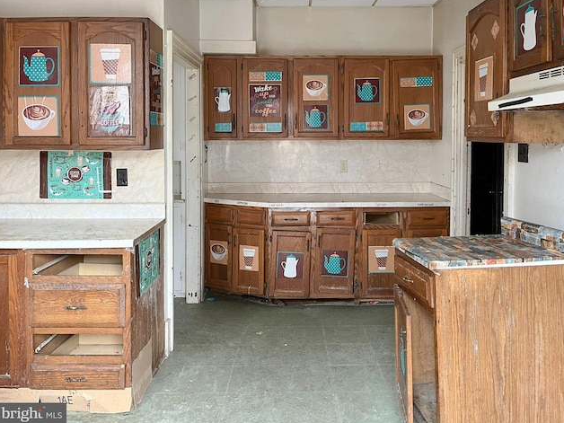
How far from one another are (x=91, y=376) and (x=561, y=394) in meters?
2.25

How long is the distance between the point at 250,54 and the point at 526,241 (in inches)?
132

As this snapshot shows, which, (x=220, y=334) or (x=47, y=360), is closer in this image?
(x=47, y=360)

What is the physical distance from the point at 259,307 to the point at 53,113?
8.23 ft

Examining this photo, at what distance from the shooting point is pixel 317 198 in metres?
5.66

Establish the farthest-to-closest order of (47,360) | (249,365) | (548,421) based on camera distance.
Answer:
(249,365) → (47,360) → (548,421)

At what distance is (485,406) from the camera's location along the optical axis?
256 centimetres

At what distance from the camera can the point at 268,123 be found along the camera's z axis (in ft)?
18.4

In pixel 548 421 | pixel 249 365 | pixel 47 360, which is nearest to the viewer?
pixel 548 421

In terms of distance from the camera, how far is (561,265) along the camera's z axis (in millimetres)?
2601

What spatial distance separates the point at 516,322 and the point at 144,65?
2394 mm

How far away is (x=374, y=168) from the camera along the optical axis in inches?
236

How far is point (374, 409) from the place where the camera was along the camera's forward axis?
129 inches

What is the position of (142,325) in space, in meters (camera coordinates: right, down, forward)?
(-0.78, 0.64, 3.46)

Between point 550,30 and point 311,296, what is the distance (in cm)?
335

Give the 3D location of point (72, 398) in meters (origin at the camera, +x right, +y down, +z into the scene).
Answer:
(-1.09, 0.98, 3.25)

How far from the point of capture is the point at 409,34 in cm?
588

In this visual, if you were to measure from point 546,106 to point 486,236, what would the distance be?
785 millimetres

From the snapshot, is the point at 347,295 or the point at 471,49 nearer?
the point at 471,49

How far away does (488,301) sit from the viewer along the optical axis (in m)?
2.56

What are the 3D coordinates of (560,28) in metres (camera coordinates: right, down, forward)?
(1.09, -0.72, 2.43)

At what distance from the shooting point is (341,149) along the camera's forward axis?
19.7 feet

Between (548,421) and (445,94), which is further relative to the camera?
(445,94)
